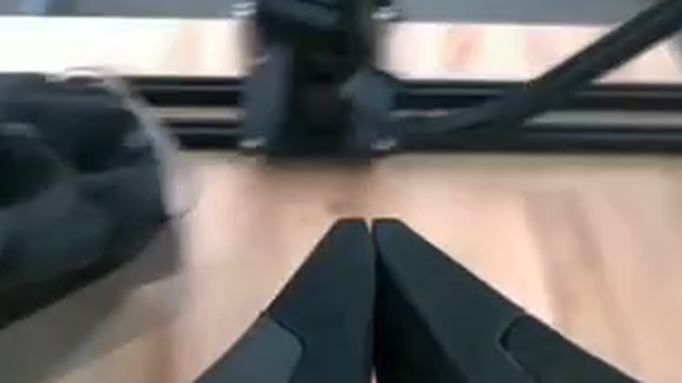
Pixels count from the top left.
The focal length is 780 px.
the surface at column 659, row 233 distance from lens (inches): 24.6
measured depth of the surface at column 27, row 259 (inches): 16.1
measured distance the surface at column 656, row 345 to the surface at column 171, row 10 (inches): 75.8
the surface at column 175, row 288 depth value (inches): 22.1
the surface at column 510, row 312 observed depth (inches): 3.1
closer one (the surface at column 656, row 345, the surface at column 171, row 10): surface at column 656, row 345
